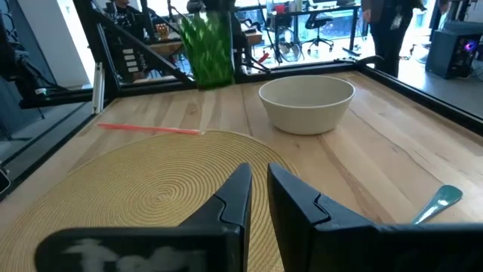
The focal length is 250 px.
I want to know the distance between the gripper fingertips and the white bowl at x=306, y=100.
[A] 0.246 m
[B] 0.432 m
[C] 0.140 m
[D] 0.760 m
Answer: [B]
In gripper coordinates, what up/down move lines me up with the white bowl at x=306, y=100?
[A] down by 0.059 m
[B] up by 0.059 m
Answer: [A]
